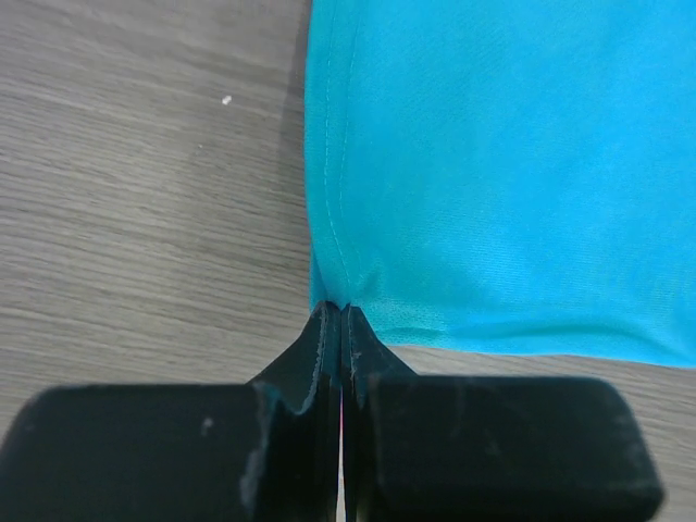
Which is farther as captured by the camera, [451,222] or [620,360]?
[620,360]

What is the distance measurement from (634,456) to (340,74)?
14.6cm

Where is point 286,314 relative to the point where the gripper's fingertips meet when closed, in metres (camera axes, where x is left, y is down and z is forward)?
(0.022, 0.003, 0.025)

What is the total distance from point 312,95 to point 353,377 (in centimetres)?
10.8

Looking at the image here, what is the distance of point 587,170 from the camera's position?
165 mm

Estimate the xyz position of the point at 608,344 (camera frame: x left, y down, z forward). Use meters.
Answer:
(-0.112, 0.035, 0.182)

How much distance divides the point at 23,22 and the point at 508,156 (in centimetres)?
17.3

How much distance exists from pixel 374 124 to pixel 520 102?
5.5cm

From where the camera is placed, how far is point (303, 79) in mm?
150

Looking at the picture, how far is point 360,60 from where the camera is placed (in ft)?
0.49

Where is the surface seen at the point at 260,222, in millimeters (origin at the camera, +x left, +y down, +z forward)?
(34, -16, 163)

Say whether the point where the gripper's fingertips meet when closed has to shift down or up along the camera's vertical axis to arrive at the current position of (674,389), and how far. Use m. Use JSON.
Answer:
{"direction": "down", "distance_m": 0.042}

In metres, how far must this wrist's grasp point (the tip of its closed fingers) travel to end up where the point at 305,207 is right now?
0.04

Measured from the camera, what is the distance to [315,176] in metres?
0.16

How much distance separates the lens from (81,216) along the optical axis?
0.16 meters

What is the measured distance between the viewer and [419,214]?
0.539ft

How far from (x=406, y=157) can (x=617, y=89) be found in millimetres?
83

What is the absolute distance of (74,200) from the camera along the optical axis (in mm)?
155

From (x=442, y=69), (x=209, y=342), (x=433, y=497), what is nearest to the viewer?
(x=433, y=497)

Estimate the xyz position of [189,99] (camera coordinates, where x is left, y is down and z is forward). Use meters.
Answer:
(0.056, -0.058, 0.149)

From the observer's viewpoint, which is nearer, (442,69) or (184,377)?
(442,69)

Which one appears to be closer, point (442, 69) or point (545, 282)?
point (442, 69)

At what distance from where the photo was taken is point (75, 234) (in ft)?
0.52

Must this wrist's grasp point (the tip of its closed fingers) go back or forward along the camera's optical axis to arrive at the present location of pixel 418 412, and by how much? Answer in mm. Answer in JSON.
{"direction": "back", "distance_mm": 117}

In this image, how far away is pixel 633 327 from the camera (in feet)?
0.59

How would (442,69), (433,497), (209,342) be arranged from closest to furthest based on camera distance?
(433,497) → (442,69) → (209,342)

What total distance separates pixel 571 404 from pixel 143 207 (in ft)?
0.52
